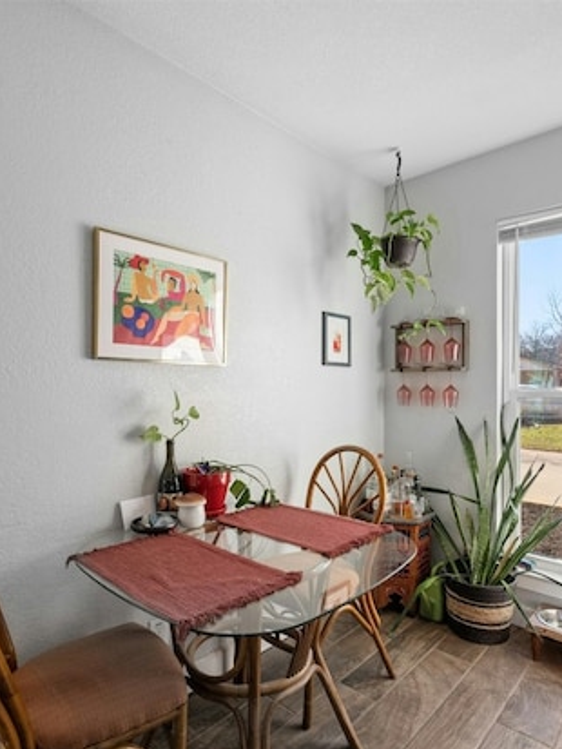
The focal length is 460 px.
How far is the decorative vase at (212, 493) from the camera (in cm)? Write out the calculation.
Endpoints: (207, 464), (207, 518)
Real span ≈ 21.7 cm
Span in pixels = 518 - 464 = 54 px
Depth = focal length · real span / span in pixels = 460 · 21.7 / 54 = 184.9 cm
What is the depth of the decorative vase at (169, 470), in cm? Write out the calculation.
Endpoints: (172, 438), (167, 511)
Real span ≈ 28.1 cm
Span in pixels = √((172 - 167)² + (511 - 438)²) = 73 px
Depth = focal length · real span / span in pixels = 460 · 28.1 / 73 = 177.1 cm
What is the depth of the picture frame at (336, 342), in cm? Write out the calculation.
Endpoints: (336, 312), (336, 366)
Real span ≈ 31.1 cm
Span in pixels = 366 - 312 = 54 px
Depth = focal length · real span / span in pixels = 460 · 31.1 / 54 = 264.9 cm
